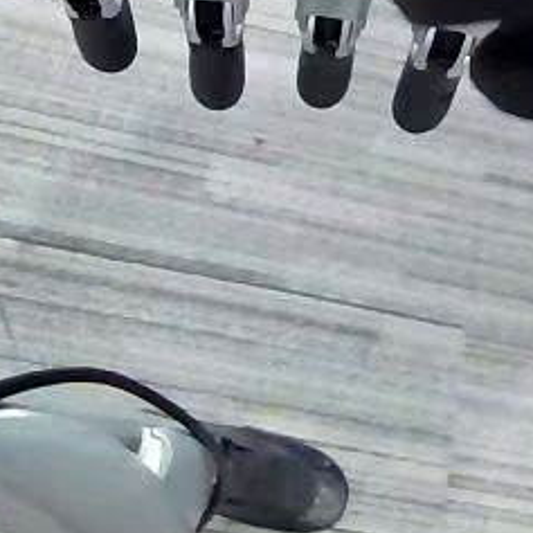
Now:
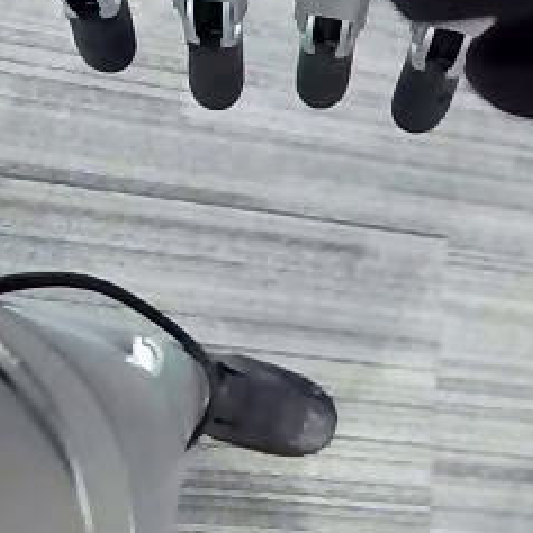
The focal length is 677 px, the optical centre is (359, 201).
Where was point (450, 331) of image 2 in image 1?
[464, 426]
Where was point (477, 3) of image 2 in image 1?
on the gripper
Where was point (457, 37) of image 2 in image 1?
on the gripper
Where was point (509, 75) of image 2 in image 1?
on the gripper
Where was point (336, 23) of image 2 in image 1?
on the gripper
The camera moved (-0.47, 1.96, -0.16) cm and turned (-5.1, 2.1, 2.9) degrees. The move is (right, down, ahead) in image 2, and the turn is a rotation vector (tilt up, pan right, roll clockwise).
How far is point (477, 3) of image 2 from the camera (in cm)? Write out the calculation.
In image 1: it moves with the camera, so can't triangulate
Depth ≈ 7.3 cm
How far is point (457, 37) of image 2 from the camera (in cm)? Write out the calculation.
In image 1: it moves with the camera, so can't triangulate
Depth ≈ 17.6 cm
